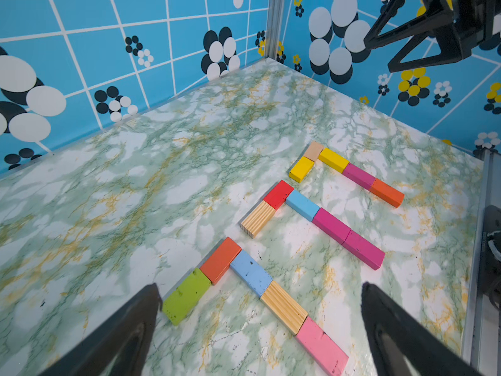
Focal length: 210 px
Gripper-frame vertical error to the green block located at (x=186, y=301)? Roughly 17.3 centimeters down.
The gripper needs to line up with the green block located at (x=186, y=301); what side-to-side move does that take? Roughly 9.1 centimeters left.
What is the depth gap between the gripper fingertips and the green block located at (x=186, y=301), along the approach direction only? 11.4 centimeters in the pointing direction.
